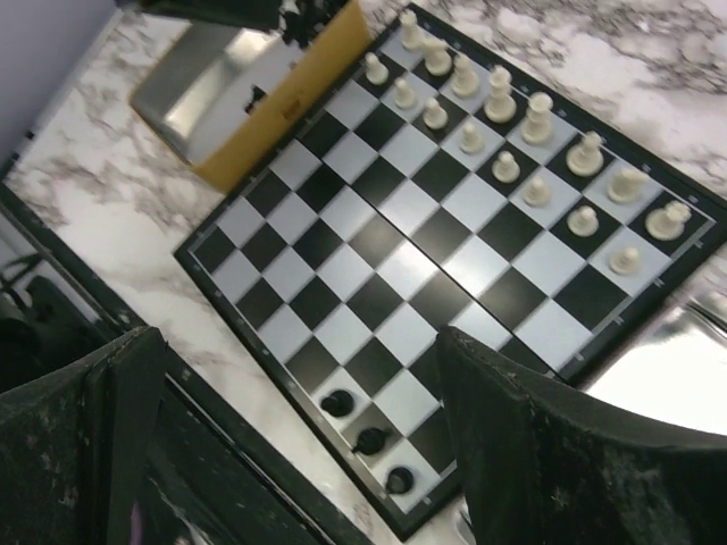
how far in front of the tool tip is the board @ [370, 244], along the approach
16.4 cm.

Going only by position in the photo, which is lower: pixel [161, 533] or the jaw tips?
Pixel [161, 533].

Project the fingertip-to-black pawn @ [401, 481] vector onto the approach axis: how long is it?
1.7 cm.

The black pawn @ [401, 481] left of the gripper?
Nope.

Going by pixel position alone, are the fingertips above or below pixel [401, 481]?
Above.

